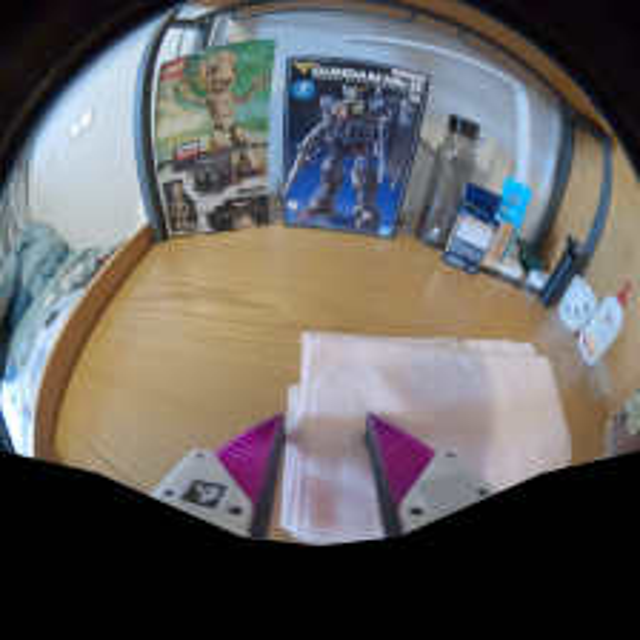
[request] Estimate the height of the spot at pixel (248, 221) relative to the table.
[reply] about 1.6 cm
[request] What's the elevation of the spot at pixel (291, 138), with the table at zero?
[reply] about 16.1 cm
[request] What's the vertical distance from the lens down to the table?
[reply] about 21.2 cm
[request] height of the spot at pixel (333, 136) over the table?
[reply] about 16.9 cm
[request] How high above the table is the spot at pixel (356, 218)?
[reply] about 3.3 cm
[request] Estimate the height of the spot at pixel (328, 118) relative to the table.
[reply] about 19.7 cm
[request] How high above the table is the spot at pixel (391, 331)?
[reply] about 0.0 cm
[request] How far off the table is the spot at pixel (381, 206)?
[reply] about 6.2 cm
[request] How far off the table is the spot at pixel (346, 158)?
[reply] about 13.5 cm
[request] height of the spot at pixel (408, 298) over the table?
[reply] about 0.0 cm
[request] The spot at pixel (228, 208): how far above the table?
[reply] about 4.3 cm
